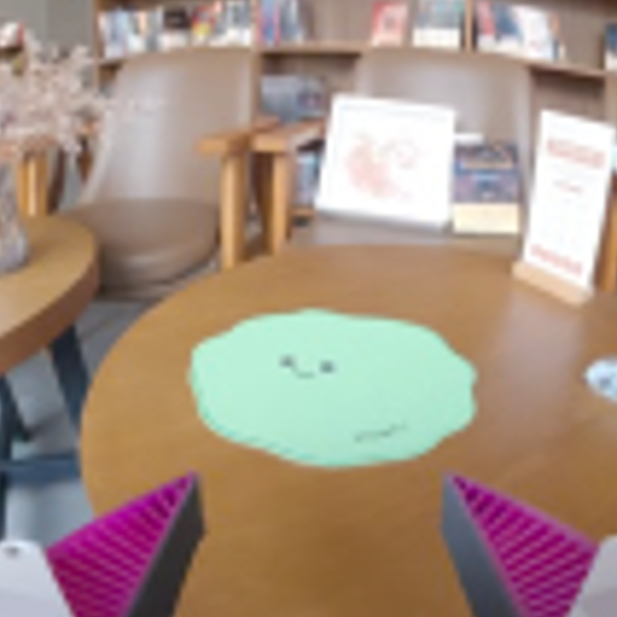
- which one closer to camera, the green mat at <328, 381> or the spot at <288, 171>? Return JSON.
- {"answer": "green mat at <328, 381>"}
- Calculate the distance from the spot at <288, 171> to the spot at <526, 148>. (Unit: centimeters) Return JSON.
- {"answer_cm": 56.8}
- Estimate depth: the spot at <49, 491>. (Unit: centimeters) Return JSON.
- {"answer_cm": 86.7}
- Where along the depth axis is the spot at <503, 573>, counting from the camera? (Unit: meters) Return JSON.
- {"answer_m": 0.096}
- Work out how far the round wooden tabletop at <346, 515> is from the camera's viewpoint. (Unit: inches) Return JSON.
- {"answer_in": 12.2}
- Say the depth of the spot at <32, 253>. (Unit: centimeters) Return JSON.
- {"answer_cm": 69.5}
